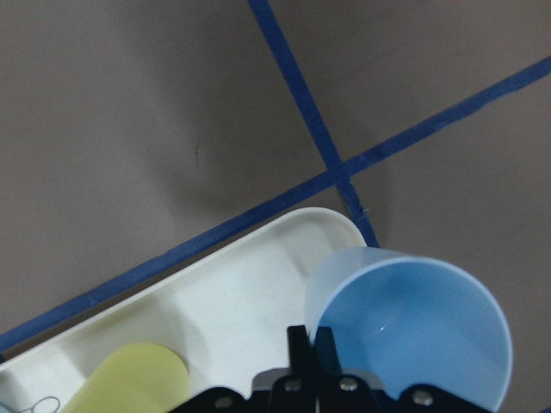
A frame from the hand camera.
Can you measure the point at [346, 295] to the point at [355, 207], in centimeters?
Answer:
approx 5.5 cm
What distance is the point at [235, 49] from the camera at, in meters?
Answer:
Its depth is about 0.224 m.
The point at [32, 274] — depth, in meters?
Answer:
Its depth is about 0.237 m.
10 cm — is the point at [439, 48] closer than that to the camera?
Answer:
No
